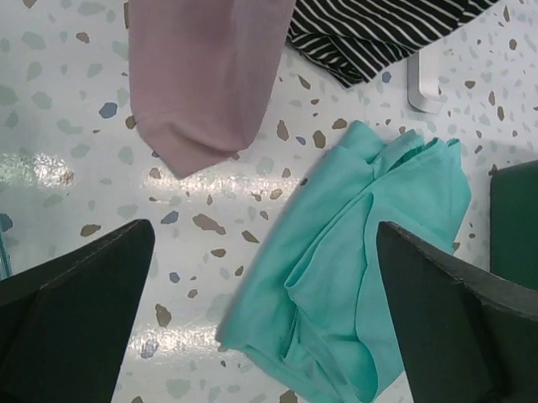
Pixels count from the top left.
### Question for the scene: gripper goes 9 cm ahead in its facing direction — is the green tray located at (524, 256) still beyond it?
Yep

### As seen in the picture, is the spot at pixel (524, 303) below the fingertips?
Yep

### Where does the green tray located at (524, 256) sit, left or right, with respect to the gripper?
Right

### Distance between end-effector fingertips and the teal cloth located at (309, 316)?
20.9 cm

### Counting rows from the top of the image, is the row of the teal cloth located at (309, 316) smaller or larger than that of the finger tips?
Larger

